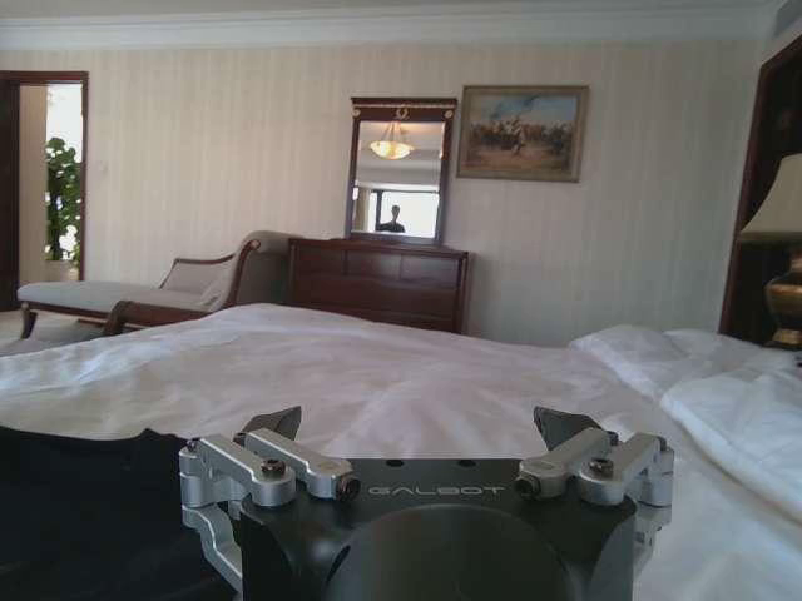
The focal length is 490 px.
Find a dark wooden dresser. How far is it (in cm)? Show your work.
Pixel: (407, 284)
Opposite edges: (289, 276), (465, 291)
Size in the image = sqrt((465 - 289)^2 + (291 - 276)^2) = 177 px
Physical size ≈ 112.9 cm
Depth = focal length * physical size / size in the image = 490 * 112.9 / 177 = 312.5 cm
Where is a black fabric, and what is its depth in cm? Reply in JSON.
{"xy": [93, 531], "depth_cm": 37.3}
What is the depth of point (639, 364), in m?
1.009
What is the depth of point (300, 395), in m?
0.718
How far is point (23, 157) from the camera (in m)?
4.374
